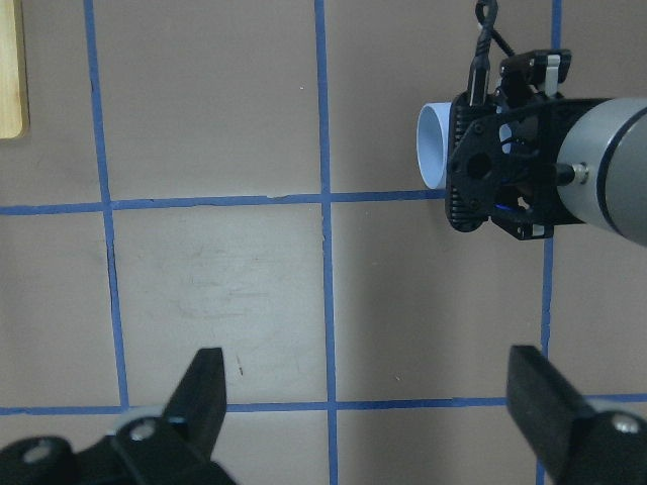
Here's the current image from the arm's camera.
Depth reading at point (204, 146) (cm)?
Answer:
49.7
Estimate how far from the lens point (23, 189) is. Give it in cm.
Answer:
50.1
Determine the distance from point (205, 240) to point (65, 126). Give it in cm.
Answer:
18.9
